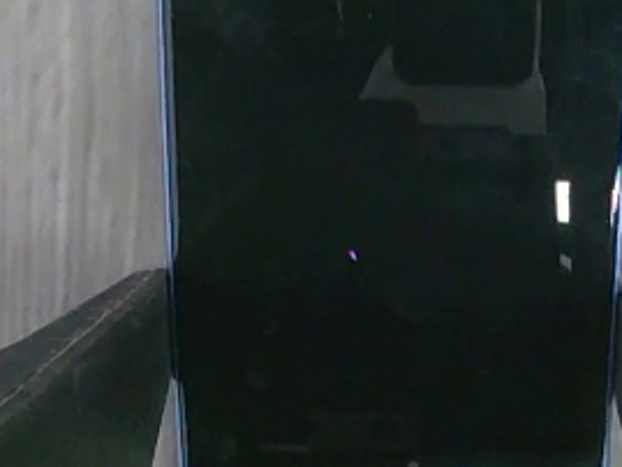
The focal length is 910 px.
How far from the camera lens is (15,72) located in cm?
15.4

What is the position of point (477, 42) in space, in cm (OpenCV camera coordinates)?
(2.4, -2.8, 13.0)

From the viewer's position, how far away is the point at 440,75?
133 millimetres

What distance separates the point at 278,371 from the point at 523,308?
41 mm

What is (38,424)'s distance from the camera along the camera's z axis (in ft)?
0.33

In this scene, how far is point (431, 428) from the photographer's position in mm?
149

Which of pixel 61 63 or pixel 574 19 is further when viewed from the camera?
pixel 61 63

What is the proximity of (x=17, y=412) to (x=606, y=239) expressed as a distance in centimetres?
8.7

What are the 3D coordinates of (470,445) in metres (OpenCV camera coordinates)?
(0.027, 0.035, 0.149)

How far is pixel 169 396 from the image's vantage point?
158 mm

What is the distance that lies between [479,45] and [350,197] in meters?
0.03

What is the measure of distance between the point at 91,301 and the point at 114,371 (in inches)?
0.59

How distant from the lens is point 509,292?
141 mm

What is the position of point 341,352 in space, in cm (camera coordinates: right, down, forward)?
(0.5, 1.9, 14.8)

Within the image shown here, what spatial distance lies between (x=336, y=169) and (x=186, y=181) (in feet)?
0.08

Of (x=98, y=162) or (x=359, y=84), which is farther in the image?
(x=98, y=162)

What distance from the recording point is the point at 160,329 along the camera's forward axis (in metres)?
0.14

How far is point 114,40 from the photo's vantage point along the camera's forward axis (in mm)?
150

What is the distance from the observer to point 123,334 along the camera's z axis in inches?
5.02
